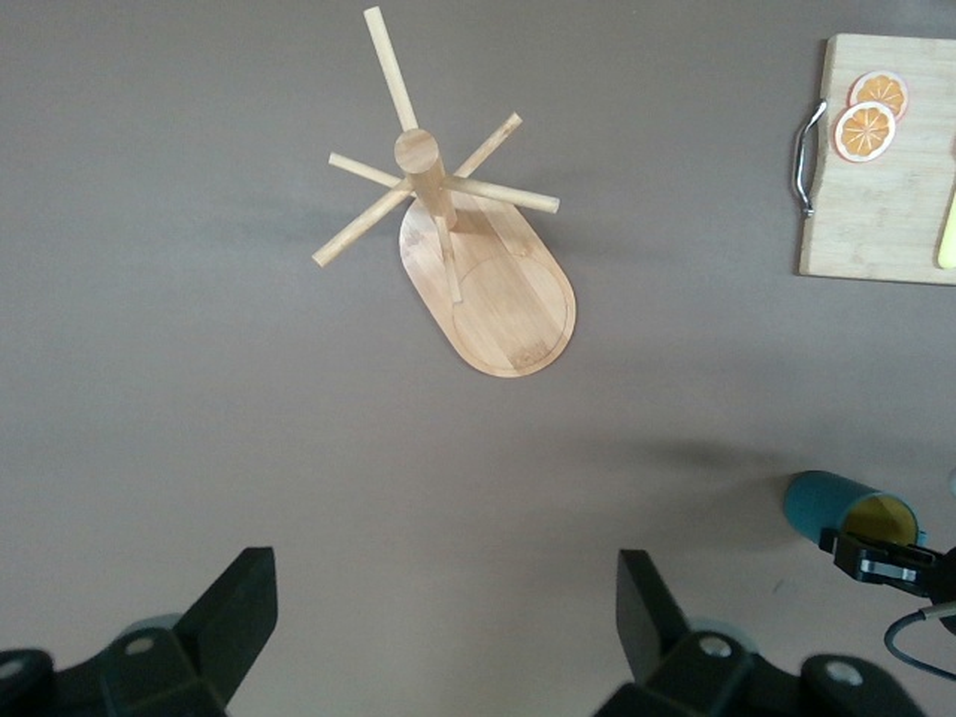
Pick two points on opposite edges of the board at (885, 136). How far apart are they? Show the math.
True size ≈ 23.8 cm
Edges: (877, 280), (891, 38)
Apparent size = √((891 - 877)² + (280 - 38)²) = 242 px
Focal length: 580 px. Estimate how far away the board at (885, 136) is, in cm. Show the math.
Depth = focal length · true size / apparent size = 580 · 23.8 / 242 = 57.0 cm
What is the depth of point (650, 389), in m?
0.627
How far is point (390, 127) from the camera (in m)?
0.591
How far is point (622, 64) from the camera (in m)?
0.587
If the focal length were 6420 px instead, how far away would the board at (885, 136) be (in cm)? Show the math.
Depth = focal length · true size / apparent size = 6420 · 23.8 / 242 = 631.4 cm
